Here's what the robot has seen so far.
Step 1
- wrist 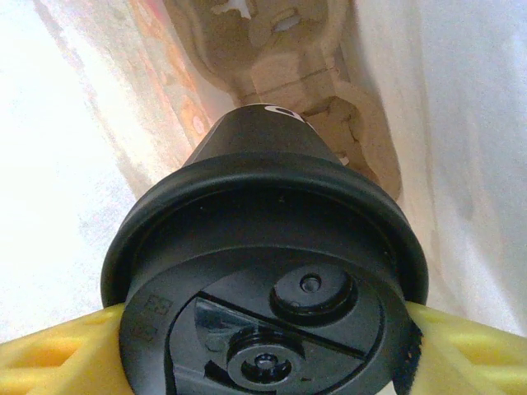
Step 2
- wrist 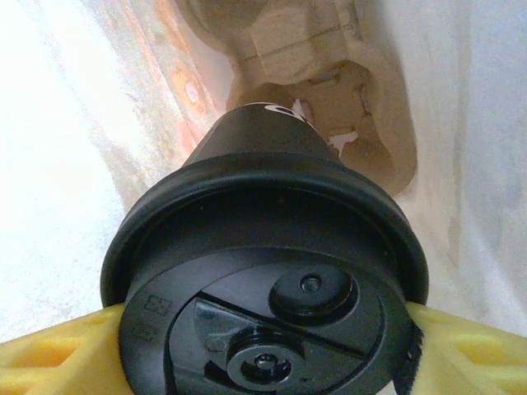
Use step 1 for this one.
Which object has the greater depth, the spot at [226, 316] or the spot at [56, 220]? The spot at [56, 220] lies farther out.
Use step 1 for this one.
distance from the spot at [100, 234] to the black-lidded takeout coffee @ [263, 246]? Roughly 28.3 cm in a straight line.
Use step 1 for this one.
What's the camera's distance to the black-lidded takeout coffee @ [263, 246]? The black-lidded takeout coffee @ [263, 246] sits about 6.2 cm away.
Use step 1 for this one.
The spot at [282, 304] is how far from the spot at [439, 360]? Around 3.4 cm, point to point.
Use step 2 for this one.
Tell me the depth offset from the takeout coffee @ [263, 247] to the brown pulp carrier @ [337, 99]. 13.3 cm, approximately.
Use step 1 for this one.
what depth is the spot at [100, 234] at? Estimated at 30.1 cm.
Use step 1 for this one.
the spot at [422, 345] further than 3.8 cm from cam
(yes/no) Yes
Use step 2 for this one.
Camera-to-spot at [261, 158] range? Close to 7.1 cm.
